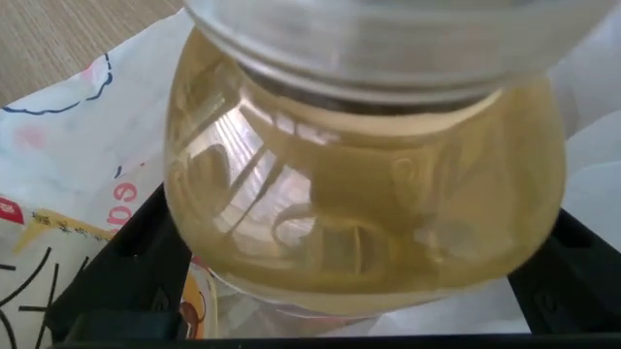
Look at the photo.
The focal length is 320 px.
How far is the point at (157, 76) from me, looking through this camera? Tell me briefly. Maybe 17.8 centimeters.
Give the depth of the point at (35, 78) relative to the camera. Answer in a sentence. The point at (35, 78) sits about 24.3 centimeters away.
Which is more close to camera, the point at (24, 118) or the point at (112, 56)? Tell me briefly. The point at (24, 118).
Is it the case that the point at (59, 118) lies farther from the camera than the point at (88, 45)? Answer yes or no. no
